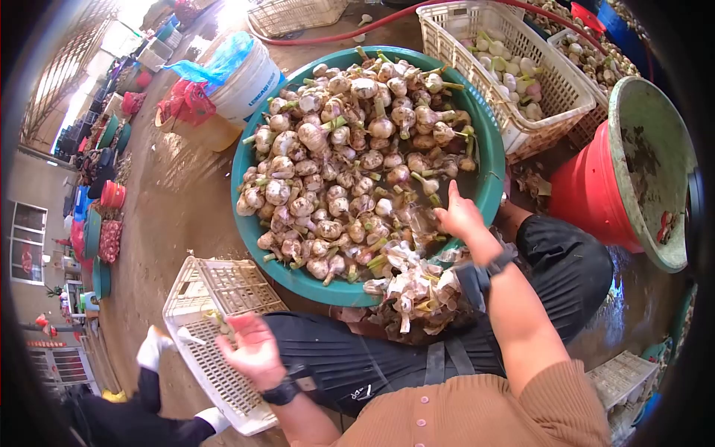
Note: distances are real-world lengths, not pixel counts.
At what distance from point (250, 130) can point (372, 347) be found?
27.46 inches

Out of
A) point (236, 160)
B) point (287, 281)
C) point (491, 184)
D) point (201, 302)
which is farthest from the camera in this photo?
point (201, 302)

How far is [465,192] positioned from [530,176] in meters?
0.34

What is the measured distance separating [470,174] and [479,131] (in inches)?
4.76

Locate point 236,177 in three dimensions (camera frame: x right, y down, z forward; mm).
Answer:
(-360, -150, 630)

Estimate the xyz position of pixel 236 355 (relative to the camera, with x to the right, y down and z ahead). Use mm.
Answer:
(-183, 202, 280)

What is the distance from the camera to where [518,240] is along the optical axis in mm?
437

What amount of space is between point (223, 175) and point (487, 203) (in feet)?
3.70

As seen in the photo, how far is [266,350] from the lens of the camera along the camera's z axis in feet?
0.98

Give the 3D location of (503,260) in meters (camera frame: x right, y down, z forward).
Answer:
(0.230, 0.052, 0.294)

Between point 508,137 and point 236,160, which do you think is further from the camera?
point 236,160

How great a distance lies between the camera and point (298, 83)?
0.66m

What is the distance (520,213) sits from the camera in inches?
17.46

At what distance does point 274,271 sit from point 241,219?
0.615ft

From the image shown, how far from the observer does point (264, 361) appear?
0.927 ft

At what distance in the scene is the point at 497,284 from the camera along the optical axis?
11.20 inches

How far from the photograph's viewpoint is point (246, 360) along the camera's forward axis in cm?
27.5

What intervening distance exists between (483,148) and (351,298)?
475mm

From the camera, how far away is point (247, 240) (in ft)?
1.89

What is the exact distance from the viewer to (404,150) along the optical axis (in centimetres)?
56.1

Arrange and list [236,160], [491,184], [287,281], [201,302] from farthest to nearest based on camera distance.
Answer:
[201,302] → [236,160] → [287,281] → [491,184]

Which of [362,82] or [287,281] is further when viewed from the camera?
[287,281]
